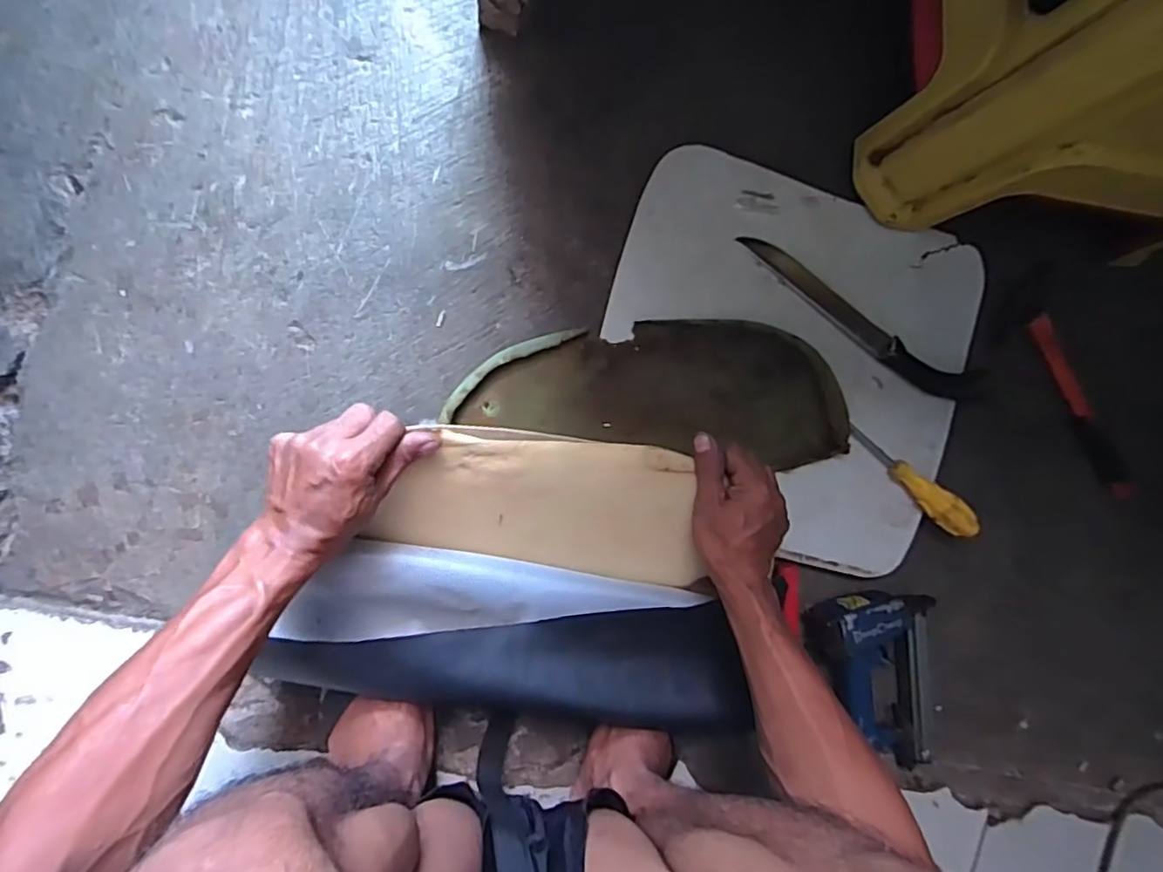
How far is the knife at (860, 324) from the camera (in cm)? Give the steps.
Edges: (735, 239), (979, 389)
Actual size across the line of sight ~ 29.2 cm
Size in pixels = sqrt((979 - 735)**2 + (389 - 239)**2) = 286 px
Focal length ~ 630 px
Distance = focal length * actual size / size in pixels = 630 * 29.2 / 286 = 64.3 cm
